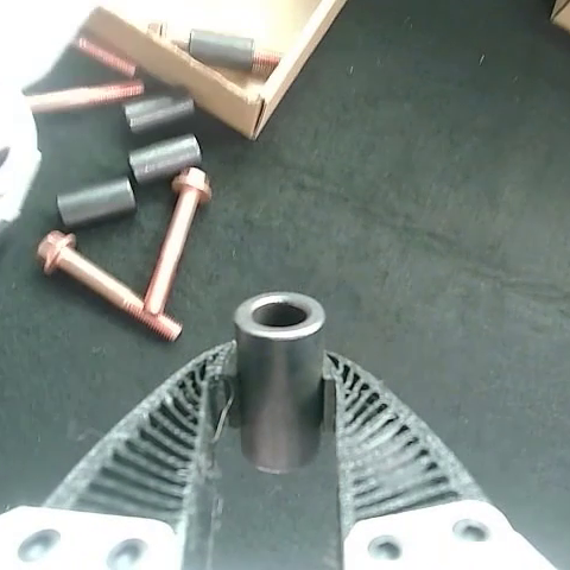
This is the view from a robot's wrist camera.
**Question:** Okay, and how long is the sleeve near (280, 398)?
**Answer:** That's around 4.3 cm.

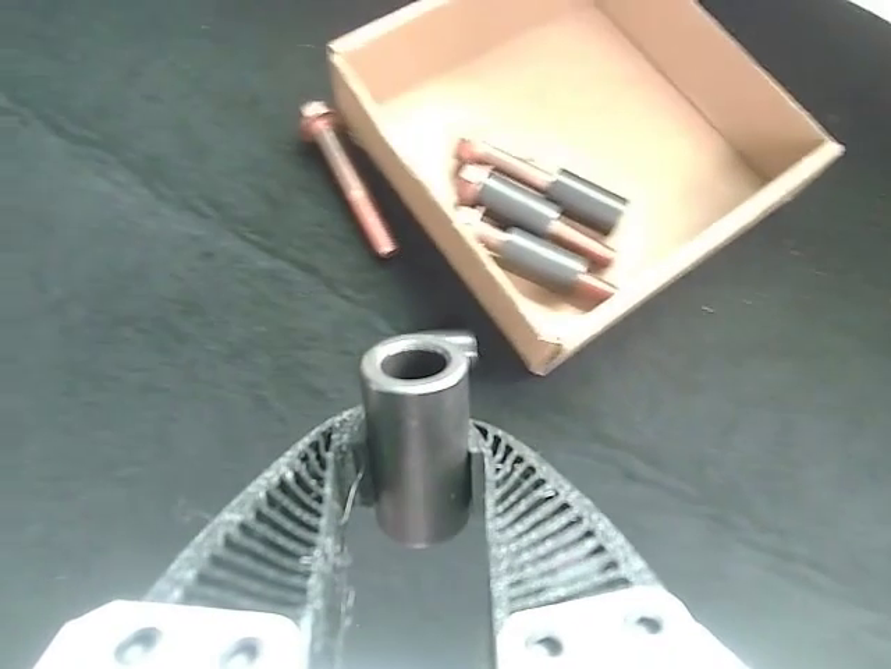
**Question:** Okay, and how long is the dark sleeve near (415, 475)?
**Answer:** That's around 4.3 cm.

